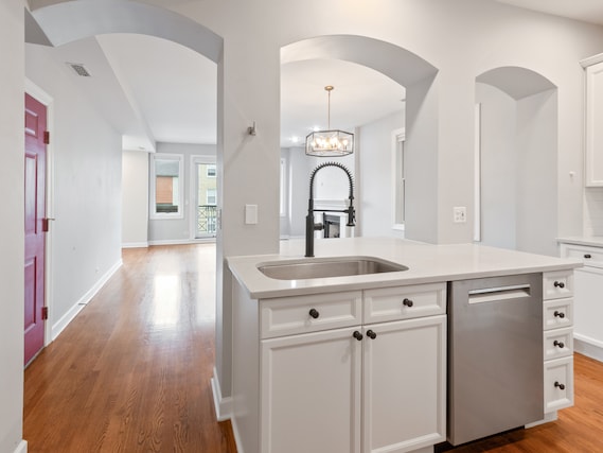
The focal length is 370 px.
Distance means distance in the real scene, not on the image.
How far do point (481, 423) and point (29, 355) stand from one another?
10.4 ft

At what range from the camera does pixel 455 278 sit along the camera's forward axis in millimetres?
1635

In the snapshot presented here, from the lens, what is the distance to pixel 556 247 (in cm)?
302

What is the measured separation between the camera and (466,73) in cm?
263

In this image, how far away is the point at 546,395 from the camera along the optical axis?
1859 millimetres

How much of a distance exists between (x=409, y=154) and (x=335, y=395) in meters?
2.00

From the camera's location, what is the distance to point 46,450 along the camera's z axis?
73.9 inches

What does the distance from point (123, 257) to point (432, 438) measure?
7644mm

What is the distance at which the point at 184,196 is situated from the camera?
9.86 metres

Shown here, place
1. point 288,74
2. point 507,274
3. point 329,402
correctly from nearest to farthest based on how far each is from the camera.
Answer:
1. point 329,402
2. point 507,274
3. point 288,74

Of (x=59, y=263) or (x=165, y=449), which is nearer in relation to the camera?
(x=165, y=449)

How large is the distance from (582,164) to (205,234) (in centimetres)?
903

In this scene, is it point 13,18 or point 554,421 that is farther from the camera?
point 554,421

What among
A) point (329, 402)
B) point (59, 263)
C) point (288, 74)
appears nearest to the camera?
point (329, 402)

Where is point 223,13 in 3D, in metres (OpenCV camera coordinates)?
(-0.44, -1.19, 2.06)

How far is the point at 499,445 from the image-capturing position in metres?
1.85

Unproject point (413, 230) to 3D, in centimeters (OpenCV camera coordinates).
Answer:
(87, 3, 281)

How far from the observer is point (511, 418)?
178 cm

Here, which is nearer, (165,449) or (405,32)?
(165,449)

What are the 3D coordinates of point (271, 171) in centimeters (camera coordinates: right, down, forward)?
(-17, -32, 214)

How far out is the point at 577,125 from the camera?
9.99ft

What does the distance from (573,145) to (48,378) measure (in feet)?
14.7

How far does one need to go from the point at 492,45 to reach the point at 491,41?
0.02 meters
